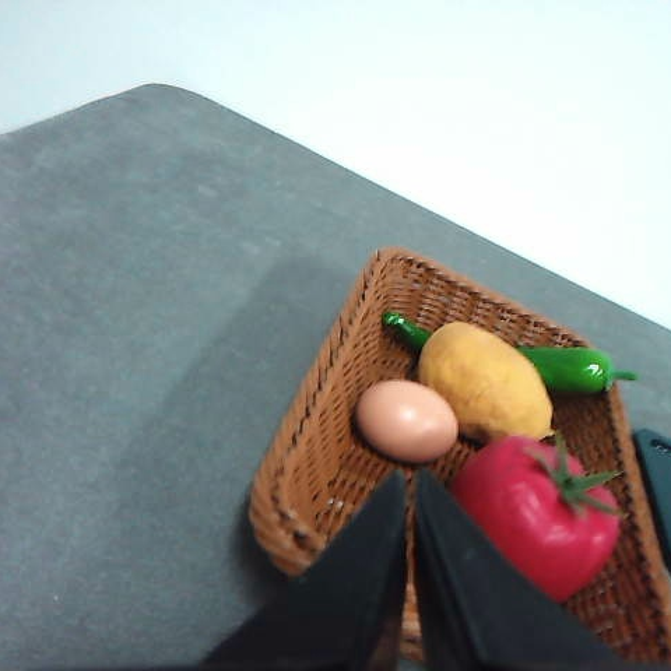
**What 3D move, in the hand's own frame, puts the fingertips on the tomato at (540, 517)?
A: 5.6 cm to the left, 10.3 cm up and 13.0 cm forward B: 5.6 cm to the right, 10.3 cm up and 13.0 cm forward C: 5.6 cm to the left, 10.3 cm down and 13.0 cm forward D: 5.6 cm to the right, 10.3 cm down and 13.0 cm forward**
D

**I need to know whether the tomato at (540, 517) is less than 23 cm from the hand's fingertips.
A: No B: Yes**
B

